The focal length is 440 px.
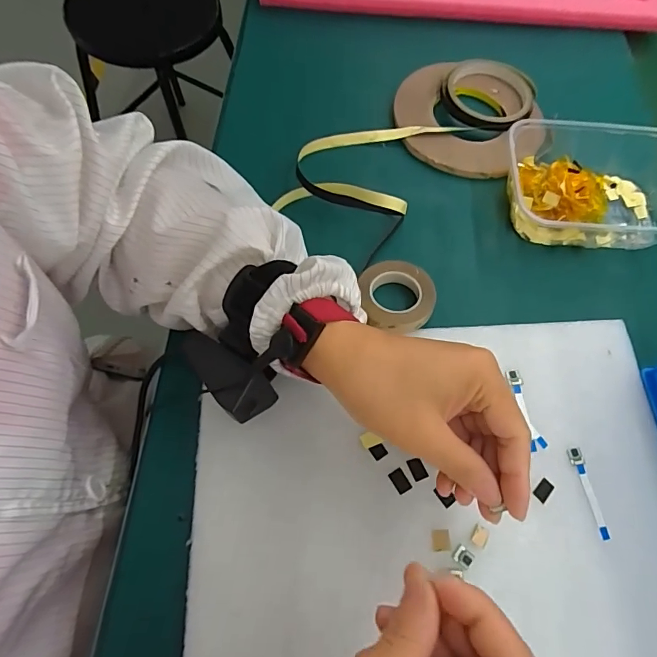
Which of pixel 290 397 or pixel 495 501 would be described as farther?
pixel 290 397

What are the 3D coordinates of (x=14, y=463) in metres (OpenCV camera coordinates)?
(-0.164, 0.072, 0.252)

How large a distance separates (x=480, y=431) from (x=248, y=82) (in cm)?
50.5

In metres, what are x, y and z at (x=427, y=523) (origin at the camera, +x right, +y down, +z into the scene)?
(0.065, 0.125, 0.279)

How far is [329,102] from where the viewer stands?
0.548 metres

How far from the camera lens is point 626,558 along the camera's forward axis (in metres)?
0.271

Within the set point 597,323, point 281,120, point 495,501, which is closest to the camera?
point 495,501

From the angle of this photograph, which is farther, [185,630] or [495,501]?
[185,630]

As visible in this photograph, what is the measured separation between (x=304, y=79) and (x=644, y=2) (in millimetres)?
406

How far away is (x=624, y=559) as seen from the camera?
27.1 centimetres

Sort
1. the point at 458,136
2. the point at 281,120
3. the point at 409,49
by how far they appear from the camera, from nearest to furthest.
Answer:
the point at 458,136 → the point at 409,49 → the point at 281,120

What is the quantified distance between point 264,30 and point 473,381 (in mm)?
491

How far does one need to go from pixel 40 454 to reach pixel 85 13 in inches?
41.18

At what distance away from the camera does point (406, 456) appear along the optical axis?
30.0 cm

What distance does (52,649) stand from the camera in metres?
0.292

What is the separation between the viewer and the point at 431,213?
1.298ft

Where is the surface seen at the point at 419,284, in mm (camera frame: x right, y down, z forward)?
(75, -35, 348)

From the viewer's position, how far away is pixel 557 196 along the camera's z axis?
36.0 cm

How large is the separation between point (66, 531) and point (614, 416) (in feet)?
1.270

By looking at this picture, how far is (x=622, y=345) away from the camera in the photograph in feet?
1.087

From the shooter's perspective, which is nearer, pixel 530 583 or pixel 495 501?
pixel 495 501

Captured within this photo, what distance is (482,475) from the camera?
0.235 meters

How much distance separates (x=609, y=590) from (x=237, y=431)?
26.2cm
